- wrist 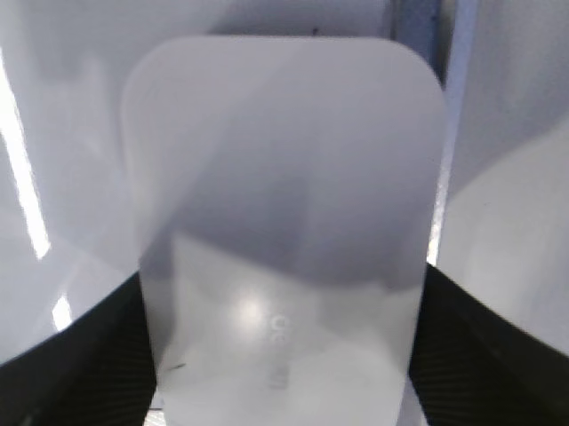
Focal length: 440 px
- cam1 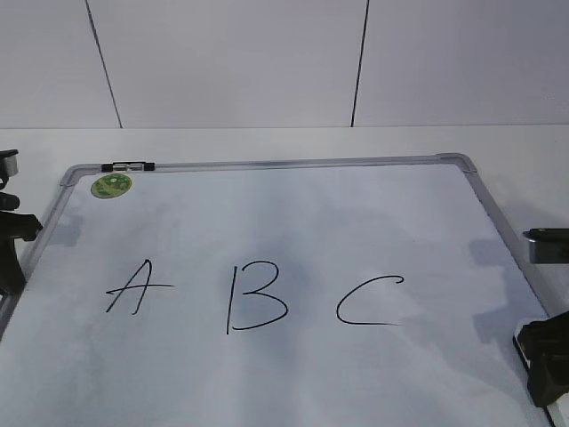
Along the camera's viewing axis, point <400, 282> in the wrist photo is 9.5 centimeters out.
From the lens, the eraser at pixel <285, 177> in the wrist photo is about 8.7 centimeters away.
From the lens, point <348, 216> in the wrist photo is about 9.0 centimeters away.
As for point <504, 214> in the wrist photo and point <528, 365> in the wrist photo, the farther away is point <504, 214> in the wrist photo.
